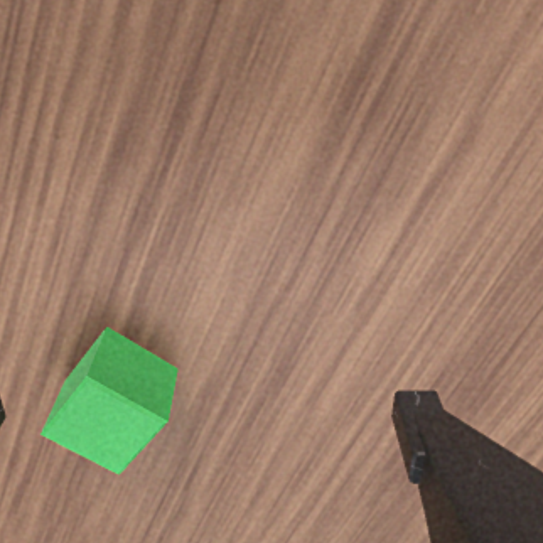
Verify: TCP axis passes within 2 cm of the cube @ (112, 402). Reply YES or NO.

NO.

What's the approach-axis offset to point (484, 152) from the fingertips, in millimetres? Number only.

81

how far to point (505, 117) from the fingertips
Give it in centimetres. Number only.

12.9

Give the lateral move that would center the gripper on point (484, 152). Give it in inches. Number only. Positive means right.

+3.3

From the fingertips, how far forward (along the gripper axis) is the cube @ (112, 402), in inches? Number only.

1.8

